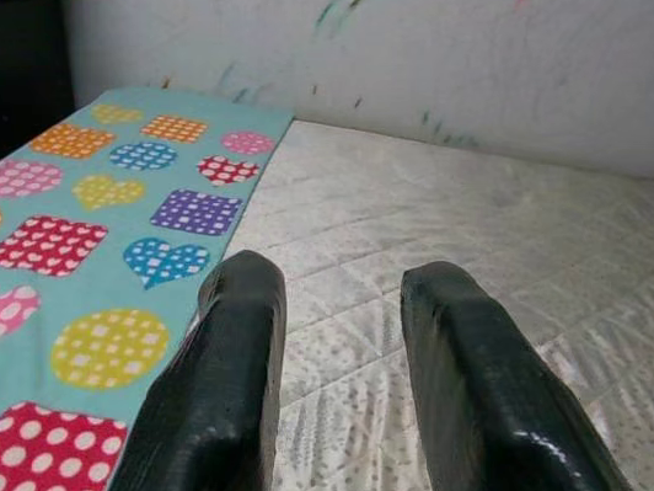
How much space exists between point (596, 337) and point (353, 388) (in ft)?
1.267

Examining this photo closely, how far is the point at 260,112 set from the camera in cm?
127.2

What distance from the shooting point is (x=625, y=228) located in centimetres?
105.7

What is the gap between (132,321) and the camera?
0.606m

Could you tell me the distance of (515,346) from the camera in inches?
2.78

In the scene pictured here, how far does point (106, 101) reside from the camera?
116.4 centimetres

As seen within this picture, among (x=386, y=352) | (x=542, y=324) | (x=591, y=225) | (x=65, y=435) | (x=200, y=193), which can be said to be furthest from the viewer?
(x=591, y=225)

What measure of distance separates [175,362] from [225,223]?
0.782 m

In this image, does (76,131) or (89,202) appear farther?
(76,131)

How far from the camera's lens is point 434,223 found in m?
0.947

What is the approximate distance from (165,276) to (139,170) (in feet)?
1.068

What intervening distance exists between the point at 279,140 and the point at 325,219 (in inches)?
13.35

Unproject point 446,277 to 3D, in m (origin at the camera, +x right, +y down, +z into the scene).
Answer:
(0.021, 0.006, 0.089)

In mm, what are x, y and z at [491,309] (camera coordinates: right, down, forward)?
(25, 10, 79)

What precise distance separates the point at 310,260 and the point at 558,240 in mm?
498

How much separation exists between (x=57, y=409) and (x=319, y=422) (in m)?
0.264

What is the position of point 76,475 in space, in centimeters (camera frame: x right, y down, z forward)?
(-22.3, 20.5, 43.5)

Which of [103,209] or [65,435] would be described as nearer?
[65,435]

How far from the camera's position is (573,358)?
2.236 ft

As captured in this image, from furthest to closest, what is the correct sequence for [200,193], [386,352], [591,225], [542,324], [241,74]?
[241,74] → [591,225] → [200,193] → [542,324] → [386,352]

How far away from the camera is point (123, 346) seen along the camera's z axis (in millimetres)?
569

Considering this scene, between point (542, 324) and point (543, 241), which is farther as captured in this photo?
point (543, 241)

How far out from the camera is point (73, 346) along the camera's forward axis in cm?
55.7
